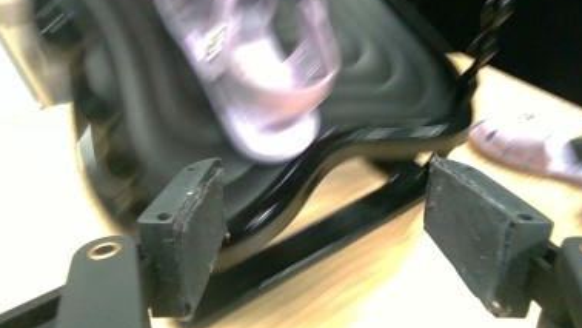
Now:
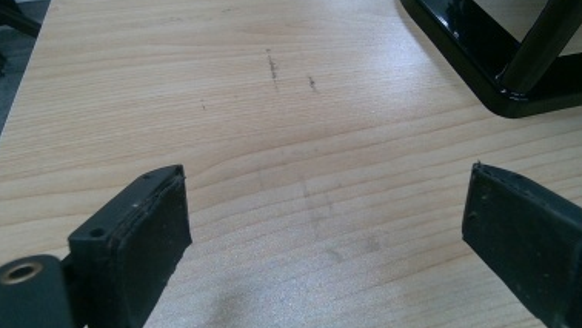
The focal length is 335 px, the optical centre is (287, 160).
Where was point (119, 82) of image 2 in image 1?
out of view
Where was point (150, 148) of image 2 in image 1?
out of view
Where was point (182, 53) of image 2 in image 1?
out of view
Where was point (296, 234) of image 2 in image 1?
out of view
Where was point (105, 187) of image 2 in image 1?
out of view
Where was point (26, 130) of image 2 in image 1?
out of view
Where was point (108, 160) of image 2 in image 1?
out of view
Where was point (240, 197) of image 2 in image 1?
out of view
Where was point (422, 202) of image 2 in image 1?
out of view
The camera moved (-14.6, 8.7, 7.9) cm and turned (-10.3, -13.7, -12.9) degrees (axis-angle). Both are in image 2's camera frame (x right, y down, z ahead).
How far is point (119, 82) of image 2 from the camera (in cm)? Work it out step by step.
Match in image 1: out of view, so can't triangulate
Depth ≈ 19.6 cm
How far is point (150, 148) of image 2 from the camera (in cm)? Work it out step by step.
Match in image 1: out of view, so can't triangulate
Depth ≈ 16.5 cm
